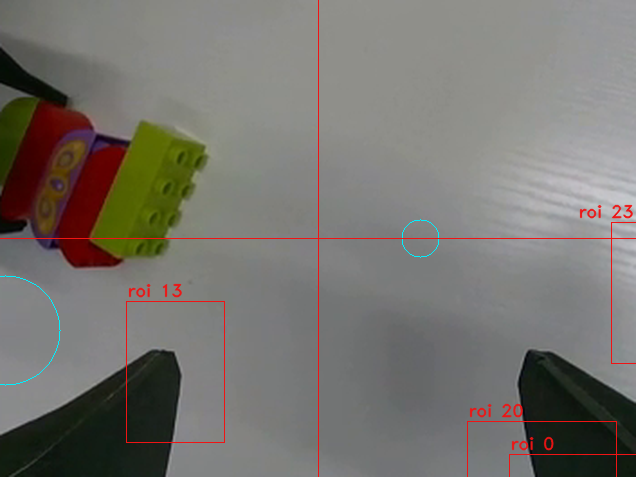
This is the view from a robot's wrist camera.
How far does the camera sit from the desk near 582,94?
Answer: About 29.5 cm
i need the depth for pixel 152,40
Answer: About 36.7 cm
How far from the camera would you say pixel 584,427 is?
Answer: About 10.6 cm
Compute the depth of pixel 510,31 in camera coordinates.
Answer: About 30.5 cm
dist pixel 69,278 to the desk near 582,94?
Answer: About 27.2 cm
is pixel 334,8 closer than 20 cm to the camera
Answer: Nope
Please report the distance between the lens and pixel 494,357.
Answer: About 30.6 cm
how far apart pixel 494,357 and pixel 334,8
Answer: About 17.6 cm
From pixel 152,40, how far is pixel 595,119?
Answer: About 21.9 cm
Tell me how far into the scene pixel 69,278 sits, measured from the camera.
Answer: About 38.3 cm
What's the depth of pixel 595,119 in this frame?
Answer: About 29.3 cm
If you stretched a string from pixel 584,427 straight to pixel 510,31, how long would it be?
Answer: About 23.6 cm
